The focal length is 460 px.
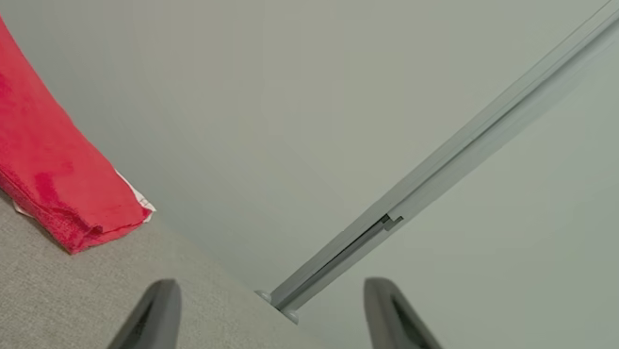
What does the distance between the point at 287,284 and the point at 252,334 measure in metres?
0.40

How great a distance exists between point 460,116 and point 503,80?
0.248 ft

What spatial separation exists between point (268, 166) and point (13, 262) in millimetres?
483

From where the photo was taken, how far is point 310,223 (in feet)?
2.49

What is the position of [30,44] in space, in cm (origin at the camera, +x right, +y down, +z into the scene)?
(-37.1, -17.2, 62.8)

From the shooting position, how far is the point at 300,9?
0.65 meters

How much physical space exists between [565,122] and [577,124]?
0.02 metres

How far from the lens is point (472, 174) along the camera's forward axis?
768mm

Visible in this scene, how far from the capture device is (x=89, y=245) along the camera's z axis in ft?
1.02

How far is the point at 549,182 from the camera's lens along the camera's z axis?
2.554 ft

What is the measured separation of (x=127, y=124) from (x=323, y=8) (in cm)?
31.5

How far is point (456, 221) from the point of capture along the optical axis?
791mm

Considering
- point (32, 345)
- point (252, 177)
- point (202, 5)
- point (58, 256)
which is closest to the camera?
point (32, 345)

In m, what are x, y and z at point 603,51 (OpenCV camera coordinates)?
(0.424, -0.175, 0.721)

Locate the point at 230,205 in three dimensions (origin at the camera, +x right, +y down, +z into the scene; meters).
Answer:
(-0.126, 0.049, 0.734)

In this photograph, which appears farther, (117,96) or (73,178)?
(117,96)

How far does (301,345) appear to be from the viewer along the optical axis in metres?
0.47

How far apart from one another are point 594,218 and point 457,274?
0.801ft

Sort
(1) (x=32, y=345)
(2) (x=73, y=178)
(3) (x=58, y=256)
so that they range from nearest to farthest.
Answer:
1. (1) (x=32, y=345)
2. (3) (x=58, y=256)
3. (2) (x=73, y=178)

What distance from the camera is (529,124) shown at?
2.453ft

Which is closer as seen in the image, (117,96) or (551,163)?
(117,96)

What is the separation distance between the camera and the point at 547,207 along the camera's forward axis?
2.598 ft

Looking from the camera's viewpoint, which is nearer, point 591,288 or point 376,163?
point 376,163
